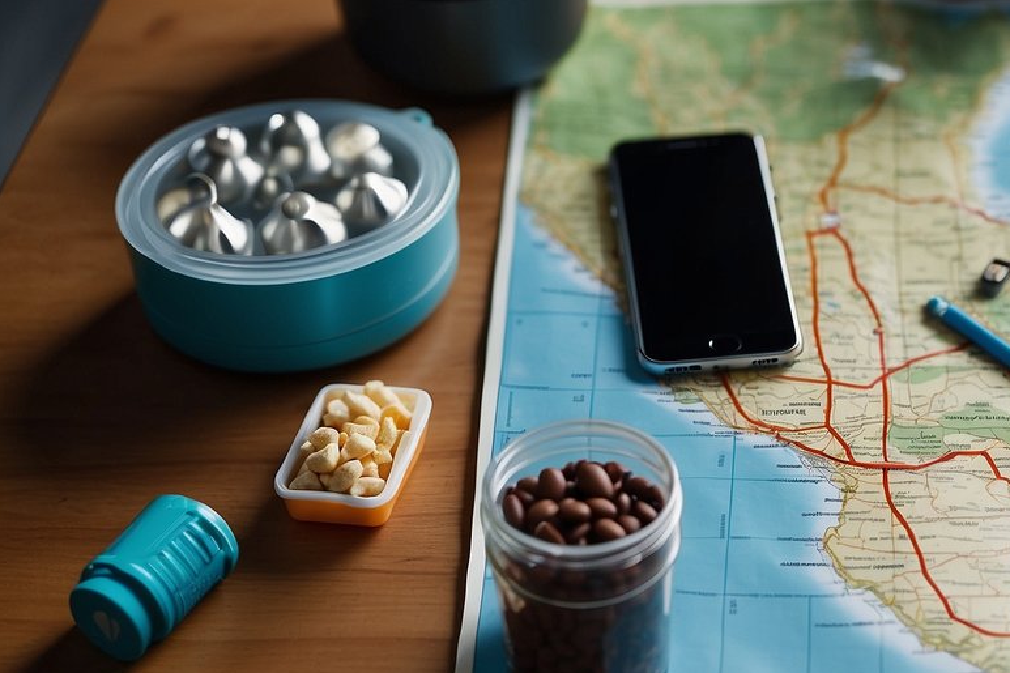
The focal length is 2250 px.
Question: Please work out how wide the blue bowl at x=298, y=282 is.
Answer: 15.3 centimetres, roughly.

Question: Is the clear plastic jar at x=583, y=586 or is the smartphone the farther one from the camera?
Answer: The smartphone is further away.

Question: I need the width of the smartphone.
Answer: Roughly 8.0 centimetres.

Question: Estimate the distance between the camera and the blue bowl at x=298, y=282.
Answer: 103.6 centimetres, roughly.

